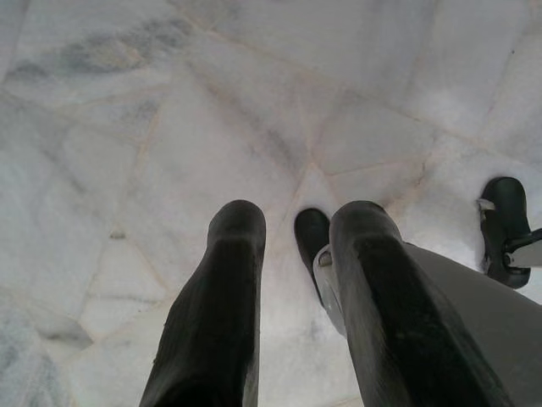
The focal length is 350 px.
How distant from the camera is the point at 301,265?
625mm

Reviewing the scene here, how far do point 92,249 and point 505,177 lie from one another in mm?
759

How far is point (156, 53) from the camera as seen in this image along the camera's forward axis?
622 mm

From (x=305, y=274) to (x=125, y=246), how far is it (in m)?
0.343

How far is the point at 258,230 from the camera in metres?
0.092

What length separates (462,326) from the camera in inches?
2.47

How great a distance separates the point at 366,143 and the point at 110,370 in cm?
65.4

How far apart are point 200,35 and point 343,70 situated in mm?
261

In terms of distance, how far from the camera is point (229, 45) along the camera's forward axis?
1.992 ft

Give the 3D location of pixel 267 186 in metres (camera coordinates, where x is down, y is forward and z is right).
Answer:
(-0.030, 0.620, -0.009)

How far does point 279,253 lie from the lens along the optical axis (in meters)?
0.627

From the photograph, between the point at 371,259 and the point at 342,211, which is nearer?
the point at 371,259

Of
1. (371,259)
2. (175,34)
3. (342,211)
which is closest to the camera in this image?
(371,259)

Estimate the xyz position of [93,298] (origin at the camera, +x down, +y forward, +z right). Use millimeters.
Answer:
(183, 672, -348)

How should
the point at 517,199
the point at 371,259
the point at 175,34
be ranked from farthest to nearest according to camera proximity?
the point at 175,34 → the point at 517,199 → the point at 371,259

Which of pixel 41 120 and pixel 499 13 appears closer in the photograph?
pixel 499 13

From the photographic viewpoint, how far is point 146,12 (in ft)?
2.028

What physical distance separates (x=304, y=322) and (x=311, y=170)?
27.8 centimetres

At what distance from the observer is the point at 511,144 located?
0.579 m

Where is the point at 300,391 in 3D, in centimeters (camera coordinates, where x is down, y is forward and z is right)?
(35.0, 64.3, 5.3)

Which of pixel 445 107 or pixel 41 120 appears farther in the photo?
pixel 41 120

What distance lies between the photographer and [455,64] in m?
0.578

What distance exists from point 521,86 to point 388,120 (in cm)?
22.5
